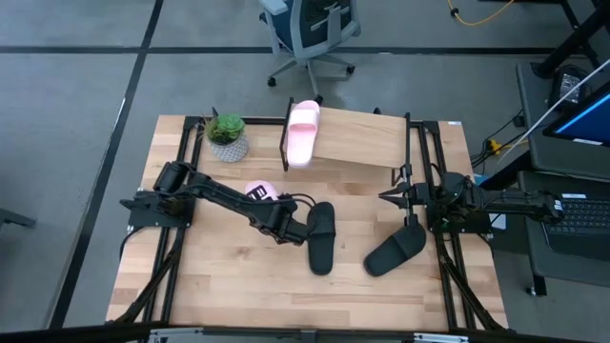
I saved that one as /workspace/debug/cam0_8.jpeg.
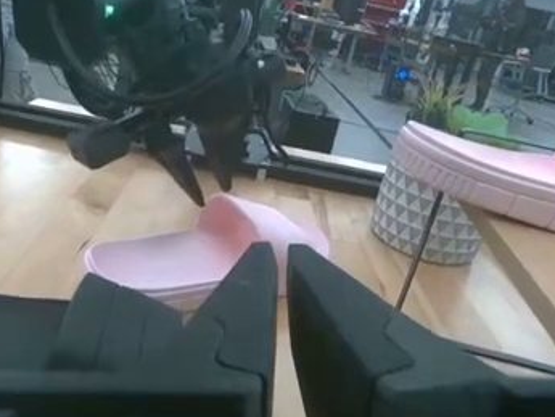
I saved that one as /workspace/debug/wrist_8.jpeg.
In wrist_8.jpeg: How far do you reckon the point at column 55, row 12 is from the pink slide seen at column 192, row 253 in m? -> About 0.227 meters
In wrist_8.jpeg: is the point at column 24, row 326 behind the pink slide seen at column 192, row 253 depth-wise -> Nope
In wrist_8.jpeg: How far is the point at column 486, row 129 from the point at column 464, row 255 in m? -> About 0.143 meters
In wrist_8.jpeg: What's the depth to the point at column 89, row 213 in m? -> About 0.523 meters
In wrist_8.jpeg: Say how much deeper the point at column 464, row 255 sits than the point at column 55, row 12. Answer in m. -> About 0.336 meters
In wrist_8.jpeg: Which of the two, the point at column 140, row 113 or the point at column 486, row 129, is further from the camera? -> The point at column 486, row 129
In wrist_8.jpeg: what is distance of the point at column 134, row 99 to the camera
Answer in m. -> About 0.341 meters
